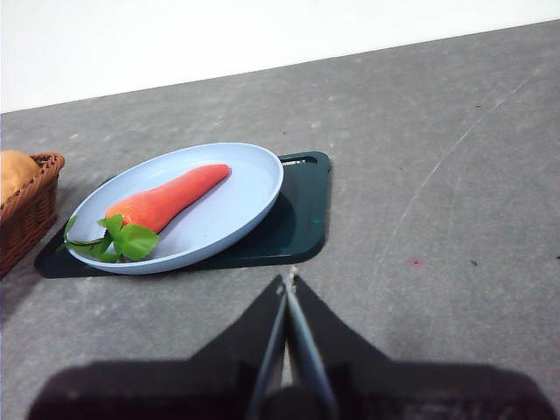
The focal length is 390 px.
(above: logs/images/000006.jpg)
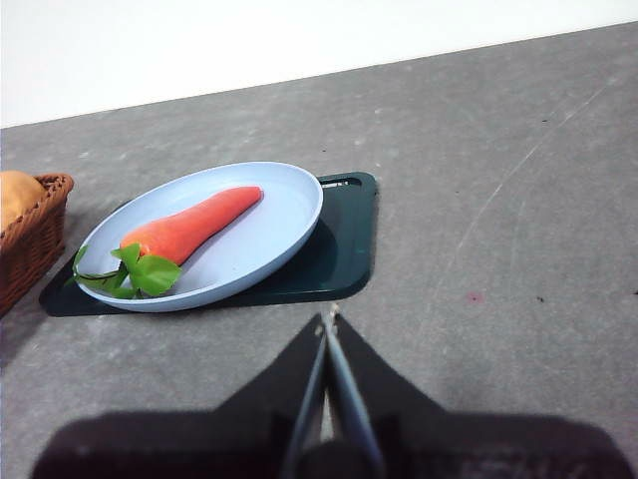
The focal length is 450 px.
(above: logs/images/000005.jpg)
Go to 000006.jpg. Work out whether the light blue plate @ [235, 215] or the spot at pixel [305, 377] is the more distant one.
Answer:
light blue plate @ [235, 215]
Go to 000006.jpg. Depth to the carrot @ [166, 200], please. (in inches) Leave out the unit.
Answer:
13.7
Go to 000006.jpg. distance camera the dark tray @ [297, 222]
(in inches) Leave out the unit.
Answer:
13.2
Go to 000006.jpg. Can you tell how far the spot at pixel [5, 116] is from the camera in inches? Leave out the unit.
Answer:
33.8
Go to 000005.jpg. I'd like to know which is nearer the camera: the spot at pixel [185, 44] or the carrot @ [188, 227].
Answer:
carrot @ [188, 227]
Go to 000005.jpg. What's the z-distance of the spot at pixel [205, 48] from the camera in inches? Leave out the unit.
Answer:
29.5
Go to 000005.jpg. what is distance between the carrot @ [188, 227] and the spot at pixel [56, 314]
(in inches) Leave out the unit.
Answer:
4.8
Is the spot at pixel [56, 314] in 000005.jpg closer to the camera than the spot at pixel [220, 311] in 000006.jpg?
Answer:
No
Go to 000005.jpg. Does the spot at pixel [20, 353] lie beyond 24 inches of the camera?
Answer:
No
